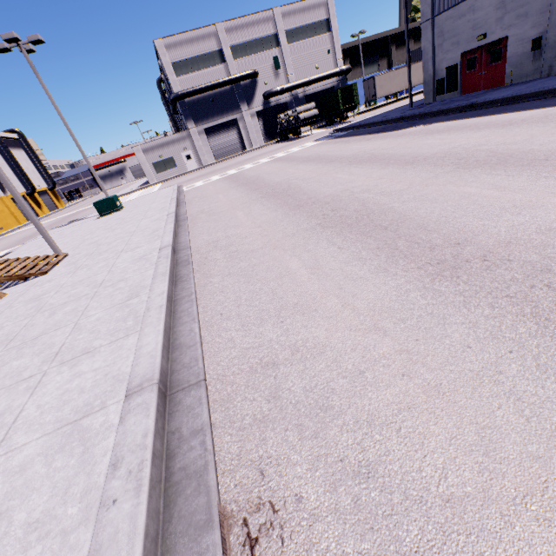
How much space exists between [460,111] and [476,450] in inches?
692

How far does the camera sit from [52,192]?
211 ft

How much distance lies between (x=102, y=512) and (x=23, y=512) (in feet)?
2.45

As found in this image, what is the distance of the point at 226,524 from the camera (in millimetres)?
1819

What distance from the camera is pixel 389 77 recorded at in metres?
37.9

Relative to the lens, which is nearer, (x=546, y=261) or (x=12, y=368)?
(x=546, y=261)

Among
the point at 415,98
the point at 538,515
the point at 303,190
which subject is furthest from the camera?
the point at 415,98

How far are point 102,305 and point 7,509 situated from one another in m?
3.41

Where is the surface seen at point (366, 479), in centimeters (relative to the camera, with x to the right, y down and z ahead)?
(57, 131, 180)

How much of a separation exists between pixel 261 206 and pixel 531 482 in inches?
341

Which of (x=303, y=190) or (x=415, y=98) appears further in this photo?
(x=415, y=98)

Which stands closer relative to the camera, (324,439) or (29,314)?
(324,439)

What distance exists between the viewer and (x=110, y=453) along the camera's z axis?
88.0 inches

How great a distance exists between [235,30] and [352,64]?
25.8 meters

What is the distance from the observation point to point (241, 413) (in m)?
2.52

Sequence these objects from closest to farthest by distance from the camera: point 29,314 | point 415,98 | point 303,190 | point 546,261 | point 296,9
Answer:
point 546,261
point 29,314
point 303,190
point 415,98
point 296,9

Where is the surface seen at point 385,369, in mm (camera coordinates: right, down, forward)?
(954, 815, 2473)

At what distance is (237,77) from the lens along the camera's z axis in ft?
122

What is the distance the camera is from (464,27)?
55.9 feet

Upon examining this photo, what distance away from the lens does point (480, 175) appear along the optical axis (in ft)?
19.1

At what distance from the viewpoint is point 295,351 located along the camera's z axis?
2.99 m

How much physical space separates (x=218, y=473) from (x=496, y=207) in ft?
17.4

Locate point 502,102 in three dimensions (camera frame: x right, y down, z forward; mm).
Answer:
(10098, -7871, 12500)
